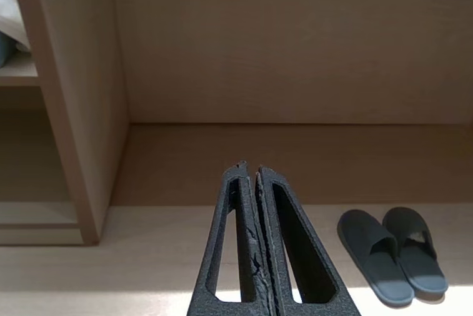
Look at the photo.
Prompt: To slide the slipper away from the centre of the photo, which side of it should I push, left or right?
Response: Left

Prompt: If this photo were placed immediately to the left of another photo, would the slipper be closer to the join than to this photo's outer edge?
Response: Yes

